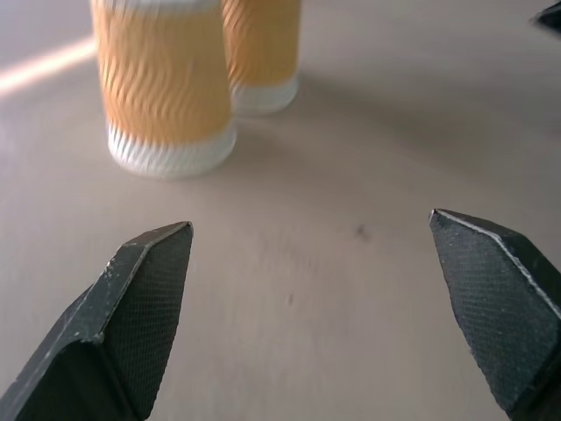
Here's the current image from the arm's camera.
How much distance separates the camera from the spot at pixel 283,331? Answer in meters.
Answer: 0.137 meters.
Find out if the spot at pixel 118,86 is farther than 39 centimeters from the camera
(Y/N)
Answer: N.
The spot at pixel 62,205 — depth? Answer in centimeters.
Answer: 16.1 centimeters.
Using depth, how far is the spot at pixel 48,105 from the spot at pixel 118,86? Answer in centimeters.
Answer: 6.8 centimeters.
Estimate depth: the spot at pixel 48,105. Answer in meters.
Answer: 0.201 meters.
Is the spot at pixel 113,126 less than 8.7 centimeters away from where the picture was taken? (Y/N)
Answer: N.
